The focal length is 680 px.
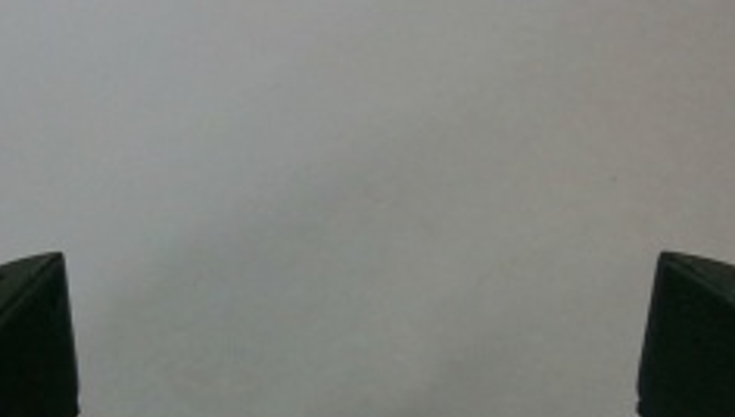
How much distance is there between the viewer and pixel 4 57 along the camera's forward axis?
233 millimetres

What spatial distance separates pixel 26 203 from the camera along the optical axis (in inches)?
7.67

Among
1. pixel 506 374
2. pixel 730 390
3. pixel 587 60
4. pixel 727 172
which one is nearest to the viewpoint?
pixel 730 390

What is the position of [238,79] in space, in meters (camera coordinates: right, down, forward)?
(-0.043, -0.042, 0.221)

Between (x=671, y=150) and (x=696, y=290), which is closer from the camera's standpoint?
(x=696, y=290)

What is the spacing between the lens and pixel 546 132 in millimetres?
203

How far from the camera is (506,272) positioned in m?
0.18

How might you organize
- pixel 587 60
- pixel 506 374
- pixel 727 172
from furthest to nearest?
pixel 587 60
pixel 727 172
pixel 506 374

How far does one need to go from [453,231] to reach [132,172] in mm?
97

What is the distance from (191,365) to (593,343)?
0.320ft

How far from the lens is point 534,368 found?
0.530ft

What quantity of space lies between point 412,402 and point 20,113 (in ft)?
0.52

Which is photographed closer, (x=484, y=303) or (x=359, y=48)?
(x=484, y=303)

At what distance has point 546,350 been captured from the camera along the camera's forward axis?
6.47 inches

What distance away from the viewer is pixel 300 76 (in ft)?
0.72

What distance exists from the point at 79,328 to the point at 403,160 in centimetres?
10.1

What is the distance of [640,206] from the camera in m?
0.19

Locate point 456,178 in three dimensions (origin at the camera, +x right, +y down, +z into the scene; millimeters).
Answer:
(24, -8, 194)

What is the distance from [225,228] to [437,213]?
59 millimetres

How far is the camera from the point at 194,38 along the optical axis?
0.23 meters

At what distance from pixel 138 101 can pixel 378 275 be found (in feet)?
0.34

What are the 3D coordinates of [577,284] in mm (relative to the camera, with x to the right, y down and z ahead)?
(52, 19, 174)

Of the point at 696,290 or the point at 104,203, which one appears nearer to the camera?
the point at 696,290
